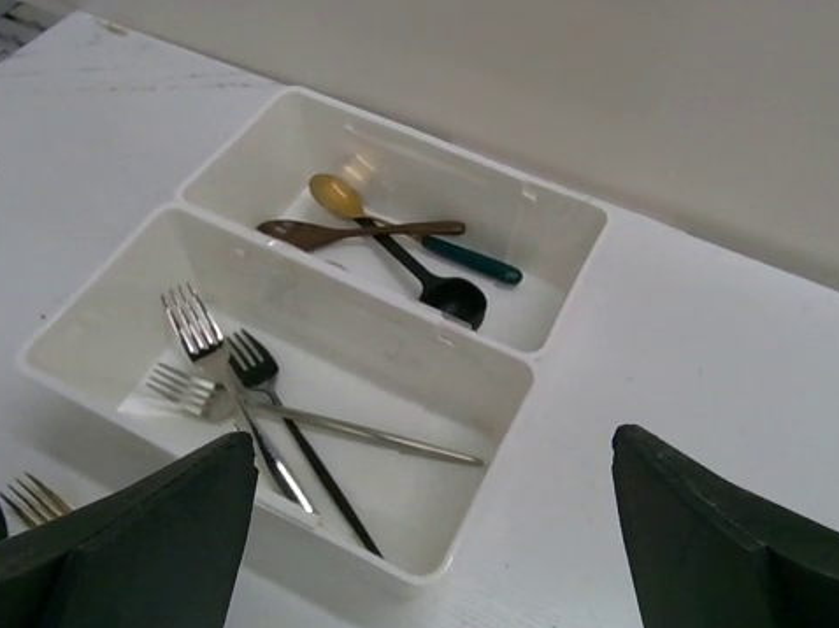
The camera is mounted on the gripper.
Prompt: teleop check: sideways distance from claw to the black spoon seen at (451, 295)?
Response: 0.2cm right.

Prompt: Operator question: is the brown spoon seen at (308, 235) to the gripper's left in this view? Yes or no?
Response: Yes.

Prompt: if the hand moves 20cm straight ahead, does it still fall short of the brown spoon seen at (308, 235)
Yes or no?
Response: Yes.

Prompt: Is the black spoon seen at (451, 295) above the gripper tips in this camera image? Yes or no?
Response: Yes.

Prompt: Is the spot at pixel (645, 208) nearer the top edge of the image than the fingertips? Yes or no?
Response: Yes.

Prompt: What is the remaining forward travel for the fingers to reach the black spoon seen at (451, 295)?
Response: 27.4cm.

